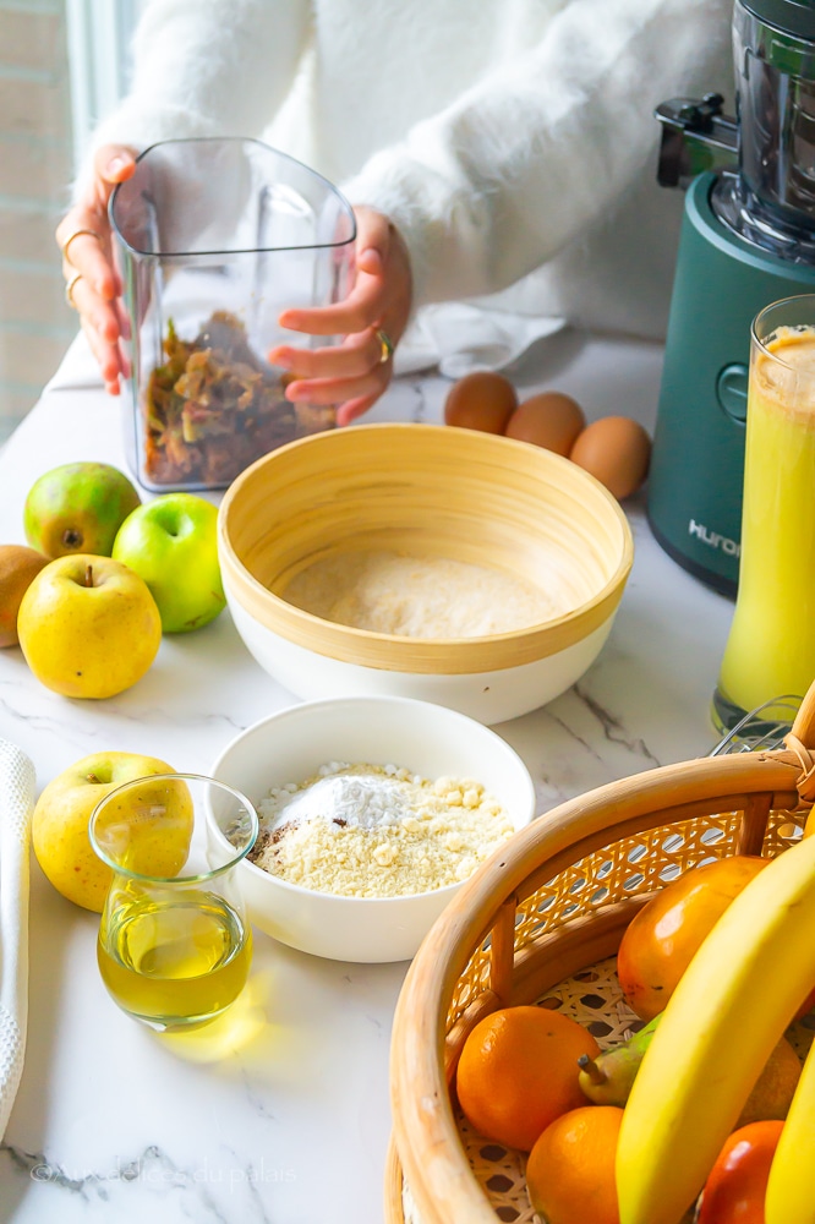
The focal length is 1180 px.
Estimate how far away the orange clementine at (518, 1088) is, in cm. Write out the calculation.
Edge pixels: (527, 1006), (527, 1151)
Actual size ~ 6.4 cm
Size in pixels = 1151 - 1006 = 145 px
Depth = focal length * actual size / size in pixels = 1180 * 6.4 / 145 = 52.1 cm
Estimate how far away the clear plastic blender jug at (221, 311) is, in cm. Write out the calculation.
Edge pixels: (225, 137), (225, 489)
Actual size ~ 29.8 cm
Size in pixels = 489 - 137 = 352 px
Depth = focal length * actual size / size in pixels = 1180 * 29.8 / 352 = 99.9 cm
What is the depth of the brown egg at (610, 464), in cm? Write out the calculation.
Edge pixels: (583, 429), (644, 480)
Actual size ~ 7.0 cm
Size in pixels = sqrt((644 - 583)**2 + (480 - 429)**2) = 80 px
Depth = focal length * actual size / size in pixels = 1180 * 7.0 / 80 = 103.2 cm
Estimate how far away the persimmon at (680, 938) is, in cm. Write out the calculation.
Edge pixels: (757, 857), (641, 1019)
Actual size ~ 9.5 cm
Size in pixels = sqrt((757 - 641)**2 + (1019 - 857)**2) = 199 px
Depth = focal length * actual size / size in pixels = 1180 * 9.5 / 199 = 56.3 cm
